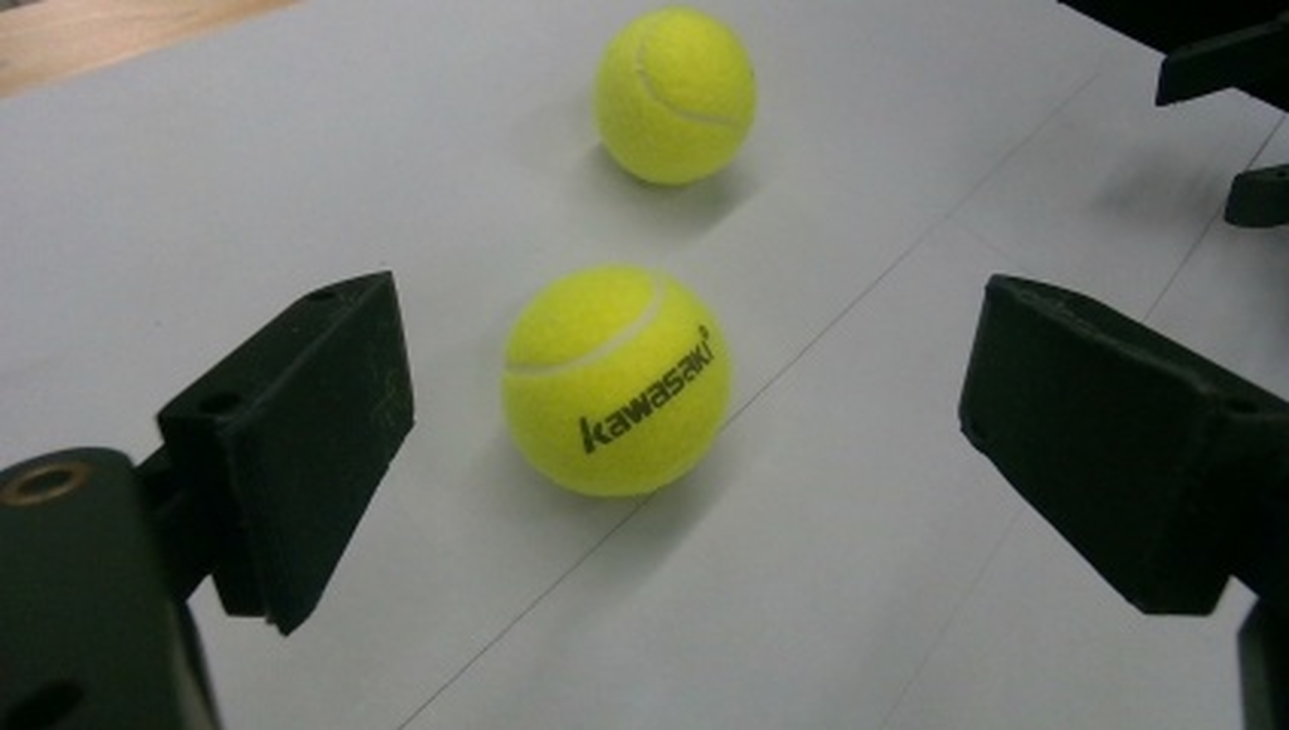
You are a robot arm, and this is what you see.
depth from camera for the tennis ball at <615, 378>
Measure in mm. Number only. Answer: 164
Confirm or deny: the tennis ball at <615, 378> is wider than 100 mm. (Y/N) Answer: N
